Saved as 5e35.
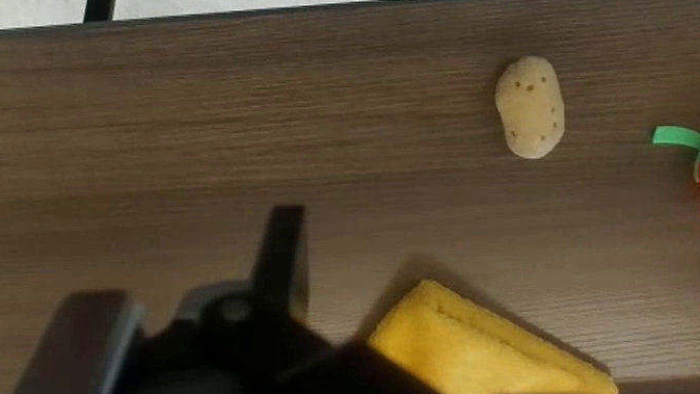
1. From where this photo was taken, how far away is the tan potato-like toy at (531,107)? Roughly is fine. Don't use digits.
forty-three centimetres
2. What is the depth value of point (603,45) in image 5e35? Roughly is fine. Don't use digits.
forty-four centimetres
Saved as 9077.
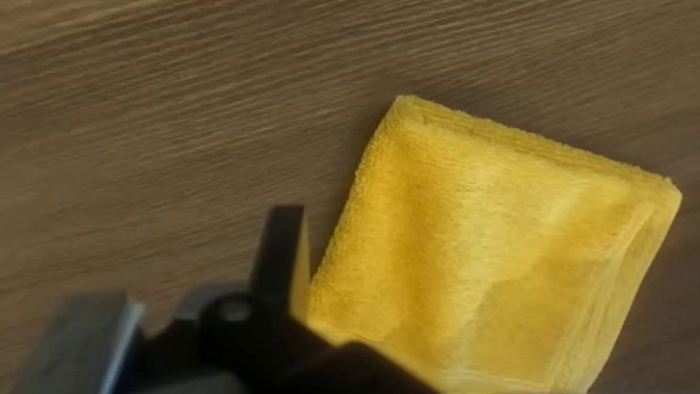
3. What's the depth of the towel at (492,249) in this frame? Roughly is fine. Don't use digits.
forty-one centimetres
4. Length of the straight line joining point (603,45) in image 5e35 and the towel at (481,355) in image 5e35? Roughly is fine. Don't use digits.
twenty-two centimetres
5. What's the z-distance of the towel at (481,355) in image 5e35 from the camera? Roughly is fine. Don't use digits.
fifty-two centimetres
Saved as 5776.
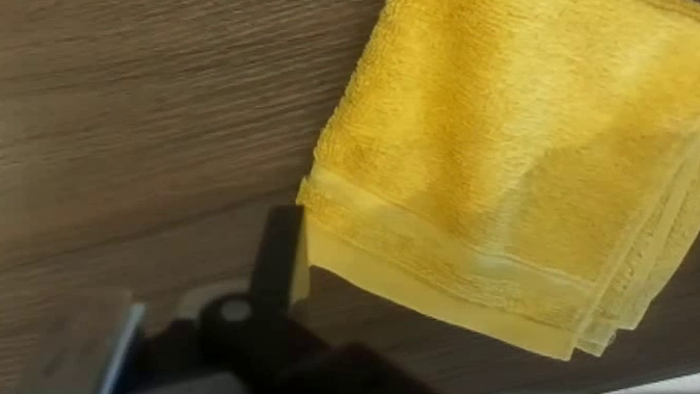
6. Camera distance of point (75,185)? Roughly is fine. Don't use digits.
thirty-seven centimetres
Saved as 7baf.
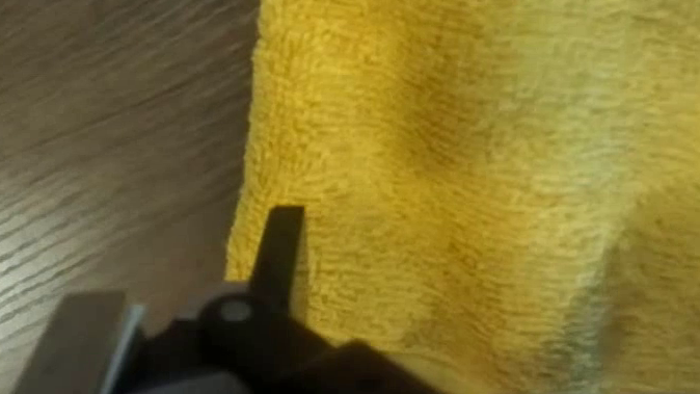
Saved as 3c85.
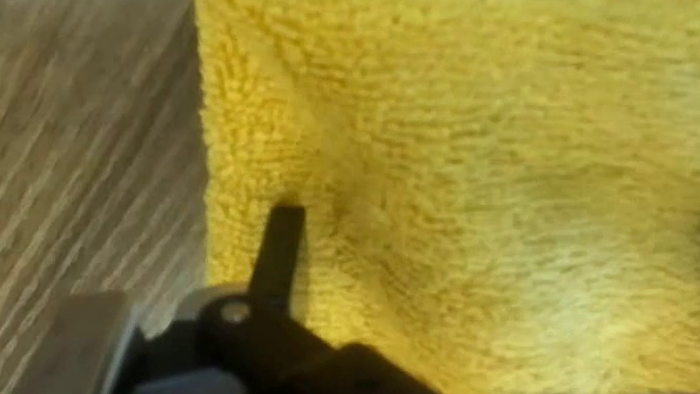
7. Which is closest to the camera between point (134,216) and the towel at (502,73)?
the towel at (502,73)
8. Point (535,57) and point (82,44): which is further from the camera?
point (82,44)
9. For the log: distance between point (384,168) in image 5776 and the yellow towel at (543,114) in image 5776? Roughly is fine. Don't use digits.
seven centimetres
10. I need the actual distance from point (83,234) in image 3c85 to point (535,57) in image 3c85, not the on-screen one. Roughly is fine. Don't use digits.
twelve centimetres
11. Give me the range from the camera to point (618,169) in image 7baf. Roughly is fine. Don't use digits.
eighteen centimetres
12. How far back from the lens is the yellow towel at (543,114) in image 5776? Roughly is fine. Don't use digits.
thirty-three centimetres
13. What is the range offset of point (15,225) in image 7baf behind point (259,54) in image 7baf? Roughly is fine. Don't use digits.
three centimetres
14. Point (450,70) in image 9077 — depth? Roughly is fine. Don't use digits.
thirty-nine centimetres
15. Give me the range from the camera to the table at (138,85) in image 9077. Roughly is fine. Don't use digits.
thirty-eight centimetres
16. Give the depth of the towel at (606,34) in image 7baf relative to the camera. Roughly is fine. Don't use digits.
seventeen centimetres
